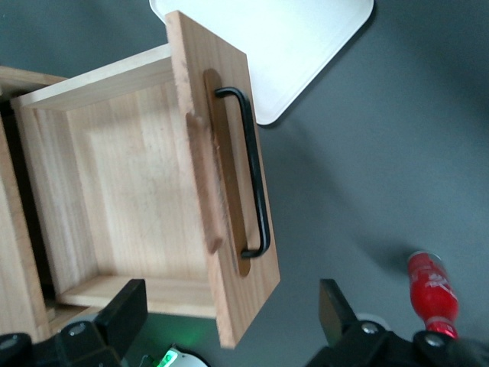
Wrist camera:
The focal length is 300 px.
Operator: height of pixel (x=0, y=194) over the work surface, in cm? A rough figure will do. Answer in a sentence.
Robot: Its height is 34 centimetres.
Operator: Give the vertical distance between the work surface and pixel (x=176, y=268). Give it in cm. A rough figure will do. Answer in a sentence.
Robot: It's 21 centimetres up.
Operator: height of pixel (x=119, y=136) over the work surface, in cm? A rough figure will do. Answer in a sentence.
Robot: It's 21 centimetres up.
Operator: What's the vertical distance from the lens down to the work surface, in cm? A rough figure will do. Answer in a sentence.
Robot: It's 52 centimetres up.
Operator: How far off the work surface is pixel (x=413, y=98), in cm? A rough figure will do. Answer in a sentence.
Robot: Its height is 0 centimetres.
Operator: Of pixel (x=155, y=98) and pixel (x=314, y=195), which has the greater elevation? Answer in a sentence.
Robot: It's pixel (x=155, y=98).
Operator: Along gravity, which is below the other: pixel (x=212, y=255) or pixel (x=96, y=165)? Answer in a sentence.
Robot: It's pixel (x=96, y=165).
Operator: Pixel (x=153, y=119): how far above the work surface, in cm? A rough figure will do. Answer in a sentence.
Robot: It's 21 centimetres up.
